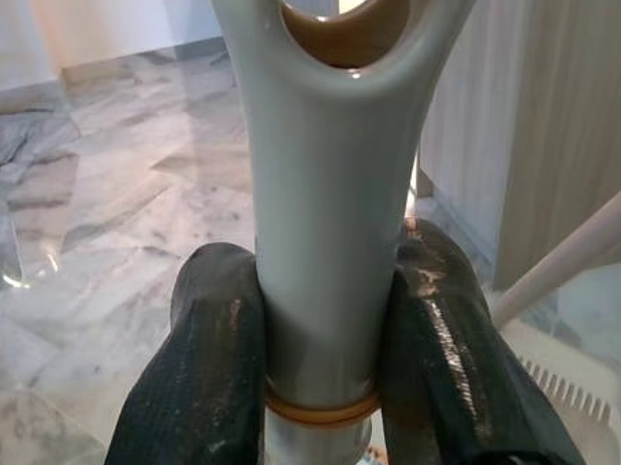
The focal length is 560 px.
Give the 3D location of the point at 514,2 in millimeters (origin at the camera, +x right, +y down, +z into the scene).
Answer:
(309, -350, 868)

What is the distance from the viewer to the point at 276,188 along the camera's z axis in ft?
0.23

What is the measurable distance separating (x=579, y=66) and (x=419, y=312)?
949 mm

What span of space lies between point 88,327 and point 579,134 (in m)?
1.02

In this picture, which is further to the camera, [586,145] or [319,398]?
[586,145]

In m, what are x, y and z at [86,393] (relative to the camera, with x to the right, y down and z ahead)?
(-0.421, 0.303, 1.021)

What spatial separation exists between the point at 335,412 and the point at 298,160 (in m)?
0.05

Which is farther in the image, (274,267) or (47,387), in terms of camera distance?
(47,387)

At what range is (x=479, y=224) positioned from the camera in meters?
1.14

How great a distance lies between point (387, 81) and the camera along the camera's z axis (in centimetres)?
6.1

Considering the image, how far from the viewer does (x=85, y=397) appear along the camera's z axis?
1013mm

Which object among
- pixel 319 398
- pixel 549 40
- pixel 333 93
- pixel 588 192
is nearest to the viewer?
pixel 333 93

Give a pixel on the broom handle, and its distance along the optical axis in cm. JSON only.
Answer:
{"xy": [315, 189], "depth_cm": 6.8}

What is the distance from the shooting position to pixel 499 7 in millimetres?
909

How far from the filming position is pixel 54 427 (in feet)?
3.16

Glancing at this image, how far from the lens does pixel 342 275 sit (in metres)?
0.07

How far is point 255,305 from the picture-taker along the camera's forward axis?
0.251 ft

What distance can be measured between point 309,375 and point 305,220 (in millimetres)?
29
